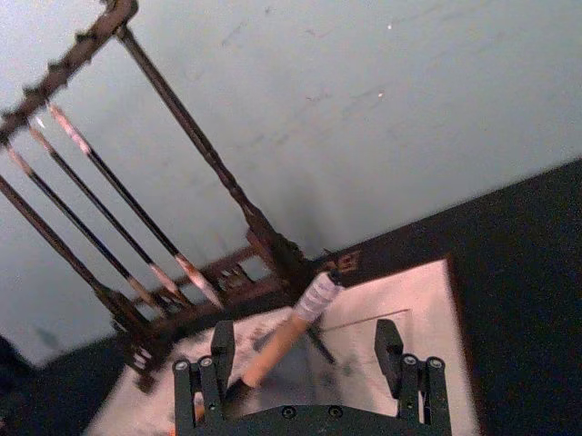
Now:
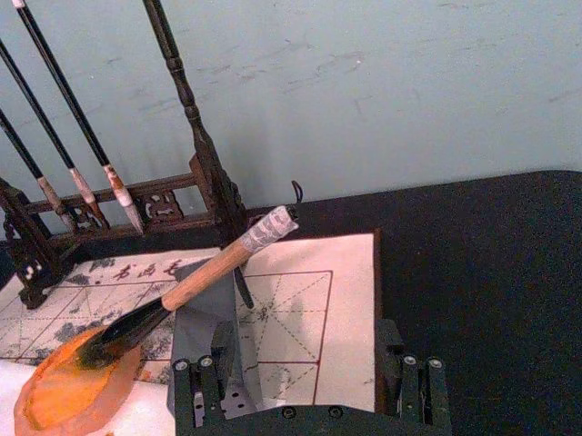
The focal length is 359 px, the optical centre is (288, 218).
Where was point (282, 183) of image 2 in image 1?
[340, 226]
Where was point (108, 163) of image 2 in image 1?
[178, 252]
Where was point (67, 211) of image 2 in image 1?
[157, 302]
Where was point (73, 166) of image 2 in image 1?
[152, 263]
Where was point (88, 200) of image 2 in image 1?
[171, 288]
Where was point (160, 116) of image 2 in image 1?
[216, 196]
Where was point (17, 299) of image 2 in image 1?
[133, 387]
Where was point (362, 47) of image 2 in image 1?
[379, 81]
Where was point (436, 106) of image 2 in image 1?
[475, 111]
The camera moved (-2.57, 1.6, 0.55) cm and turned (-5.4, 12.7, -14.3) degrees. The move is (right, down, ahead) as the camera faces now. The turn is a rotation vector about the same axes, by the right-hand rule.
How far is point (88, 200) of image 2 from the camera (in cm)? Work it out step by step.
Match in image 1: (171, 288)
Lens distortion: small
Corrected for the turn = (171, 288) rotated by (5.4, -12.7, 14.3) degrees = (66, 215)
Shift in x = 66 - 88 = -22 px
Pixels from centre = 66 - 288 = -222 px
Depth = (focal length * move right - pixels from centre * move ahead) / shift = (359 * (-2.57) - (-222) * 0.55) / (-22) = (-922.63 - (-122.1)) / (-22) = -800.53 / (-22) = 36.4 cm
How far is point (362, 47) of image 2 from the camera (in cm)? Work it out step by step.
Match in image 1: (379, 81)
Lens distortion: small
Corrected for the turn = (379, 81) rotated by (5.4, -12.7, 14.3) degrees = (335, 65)
Shift in x = 335 - 362 = -27 px
Pixels from centre = 335 - 288 = 47 px
Depth = (focal length * move right - pixels from centre * move ahead) / shift = (359 * (-2.57) - 47 * 0.55) / (-27) = (-922.63 - 25.85) / (-27) = -948.48 / (-27) = 35.1 cm
